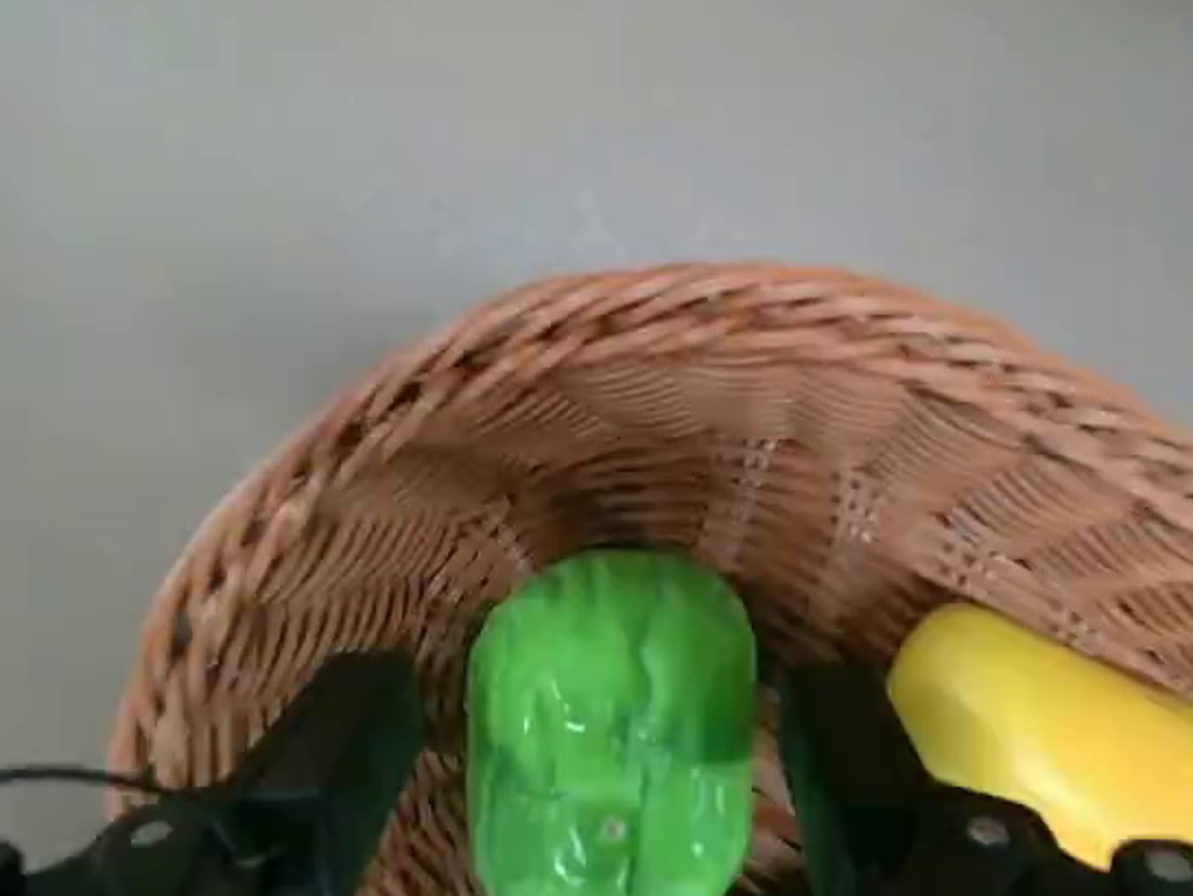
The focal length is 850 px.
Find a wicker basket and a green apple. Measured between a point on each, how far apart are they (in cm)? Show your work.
Wicker basket: at (680, 403), depth ≈ 19.2 cm
Green apple: at (612, 720), depth ≈ 15.5 cm
Gap across the image ≈ 6.0 cm
Depth gap = 19.2 − 15.5 = 3.7 cm
Straight-line distance = √(gap across the image² + depth gap²) = √(6.0² + 3.7²) = 7.0 cm
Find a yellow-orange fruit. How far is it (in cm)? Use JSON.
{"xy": [1091, 741], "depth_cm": 17.1}
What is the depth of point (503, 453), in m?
0.196
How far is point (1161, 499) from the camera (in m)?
0.160
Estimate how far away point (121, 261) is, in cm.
22.4
